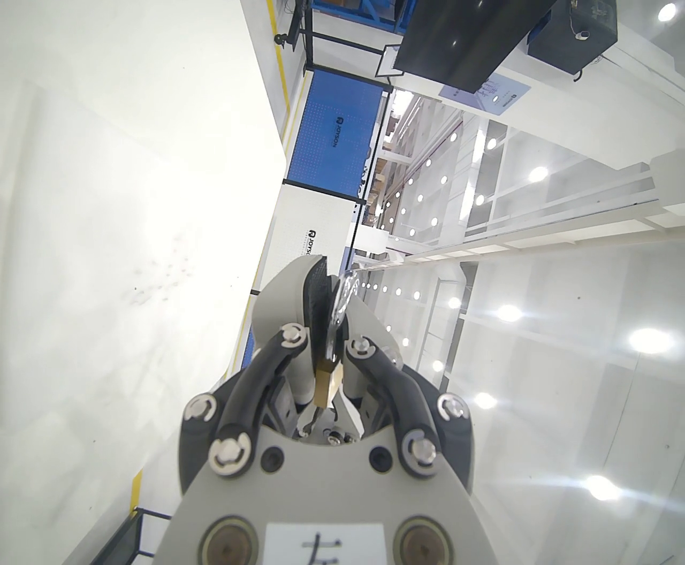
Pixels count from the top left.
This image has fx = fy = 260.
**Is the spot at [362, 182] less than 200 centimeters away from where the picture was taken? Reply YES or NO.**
NO

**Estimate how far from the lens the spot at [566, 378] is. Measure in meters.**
5.160 meters

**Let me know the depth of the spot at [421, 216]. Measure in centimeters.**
956.7 centimeters

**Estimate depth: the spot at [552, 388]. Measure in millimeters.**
5389 millimeters

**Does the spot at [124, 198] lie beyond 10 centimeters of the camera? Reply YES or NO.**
YES

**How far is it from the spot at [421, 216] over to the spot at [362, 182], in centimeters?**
723.8 centimeters

